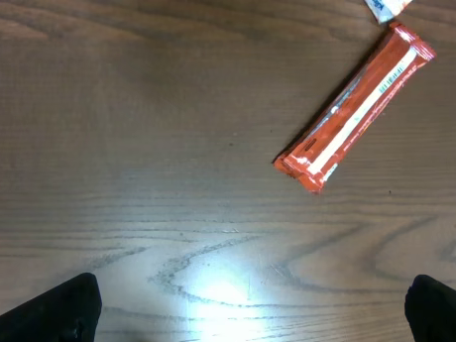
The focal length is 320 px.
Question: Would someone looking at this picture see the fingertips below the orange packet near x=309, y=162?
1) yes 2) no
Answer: 1

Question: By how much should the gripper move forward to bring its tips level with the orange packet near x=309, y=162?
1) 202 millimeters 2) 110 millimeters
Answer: 1

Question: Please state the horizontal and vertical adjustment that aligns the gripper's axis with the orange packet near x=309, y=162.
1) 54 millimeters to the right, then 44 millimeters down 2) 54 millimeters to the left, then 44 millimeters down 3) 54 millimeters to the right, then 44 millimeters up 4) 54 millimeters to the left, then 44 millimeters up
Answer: 1

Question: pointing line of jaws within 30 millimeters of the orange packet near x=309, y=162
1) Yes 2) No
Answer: 2

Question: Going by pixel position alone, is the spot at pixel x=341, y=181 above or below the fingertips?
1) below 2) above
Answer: 2

